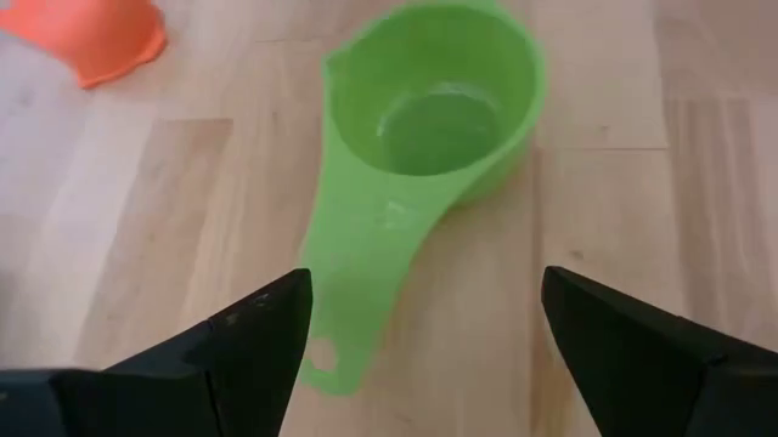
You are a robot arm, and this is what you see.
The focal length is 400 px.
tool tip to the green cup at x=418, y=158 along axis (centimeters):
6.3
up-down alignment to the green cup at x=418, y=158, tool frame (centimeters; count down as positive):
-2.5
